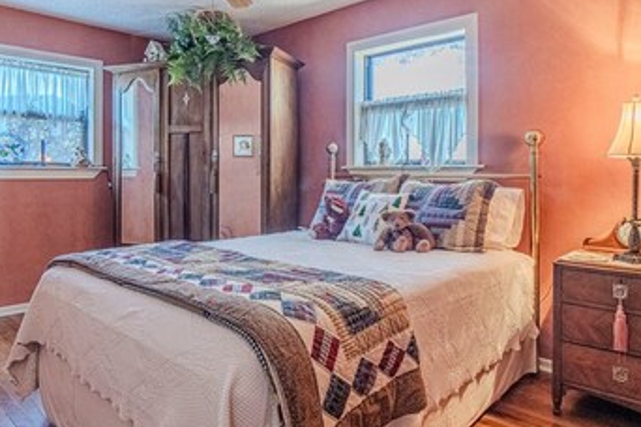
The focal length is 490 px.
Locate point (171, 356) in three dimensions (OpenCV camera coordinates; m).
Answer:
(-0.44, 0.42, 1.50)

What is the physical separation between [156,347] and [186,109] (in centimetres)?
291

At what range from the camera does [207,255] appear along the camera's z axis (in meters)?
2.42

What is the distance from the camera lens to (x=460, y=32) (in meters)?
3.27

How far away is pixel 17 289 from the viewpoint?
427 cm

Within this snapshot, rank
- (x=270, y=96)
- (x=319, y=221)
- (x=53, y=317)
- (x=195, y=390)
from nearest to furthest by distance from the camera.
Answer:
(x=195, y=390) < (x=53, y=317) < (x=319, y=221) < (x=270, y=96)

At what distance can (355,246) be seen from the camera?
2.87 meters

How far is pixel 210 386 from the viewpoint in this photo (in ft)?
4.47

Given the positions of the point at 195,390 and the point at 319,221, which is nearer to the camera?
the point at 195,390

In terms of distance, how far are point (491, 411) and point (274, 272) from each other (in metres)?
1.38

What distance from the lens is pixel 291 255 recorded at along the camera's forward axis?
2.52m

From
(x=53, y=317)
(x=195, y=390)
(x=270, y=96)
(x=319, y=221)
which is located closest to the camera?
(x=195, y=390)

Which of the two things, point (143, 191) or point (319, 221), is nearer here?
point (319, 221)

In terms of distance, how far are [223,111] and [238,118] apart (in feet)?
0.45

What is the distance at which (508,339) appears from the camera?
8.18 feet

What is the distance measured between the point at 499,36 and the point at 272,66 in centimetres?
182

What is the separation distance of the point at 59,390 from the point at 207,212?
2047 millimetres

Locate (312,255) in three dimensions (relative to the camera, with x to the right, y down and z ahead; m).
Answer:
(-0.04, 0.20, 2.52)

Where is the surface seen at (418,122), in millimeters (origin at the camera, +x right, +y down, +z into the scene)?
(727, -685, 3556)

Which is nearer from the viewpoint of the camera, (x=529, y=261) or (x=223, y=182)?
(x=529, y=261)

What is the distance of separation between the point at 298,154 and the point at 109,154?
1.86 metres

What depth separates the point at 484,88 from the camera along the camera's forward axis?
124 inches

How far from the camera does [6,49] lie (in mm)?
3975
